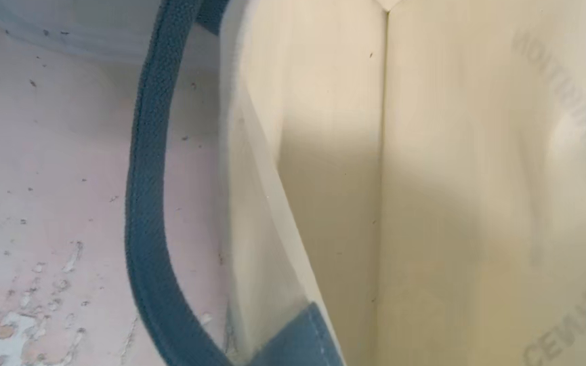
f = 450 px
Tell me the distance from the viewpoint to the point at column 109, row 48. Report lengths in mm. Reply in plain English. From the lens, the point at column 109, row 48 is about 303 mm away.
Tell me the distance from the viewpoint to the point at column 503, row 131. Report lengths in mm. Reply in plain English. From the lens, the point at column 503, row 131 is about 242 mm away.
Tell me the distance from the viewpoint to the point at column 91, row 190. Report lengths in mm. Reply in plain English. From the lens, the point at column 91, row 190 is about 299 mm away.
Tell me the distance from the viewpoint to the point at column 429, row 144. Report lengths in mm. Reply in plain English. From the lens, the point at column 429, row 144 is about 293 mm away.
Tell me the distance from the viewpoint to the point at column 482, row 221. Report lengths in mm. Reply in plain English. From the lens, the point at column 482, row 221 is about 258 mm away.
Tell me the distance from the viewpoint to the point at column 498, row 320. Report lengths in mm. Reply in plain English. From the lens, the point at column 498, row 320 is about 243 mm away.
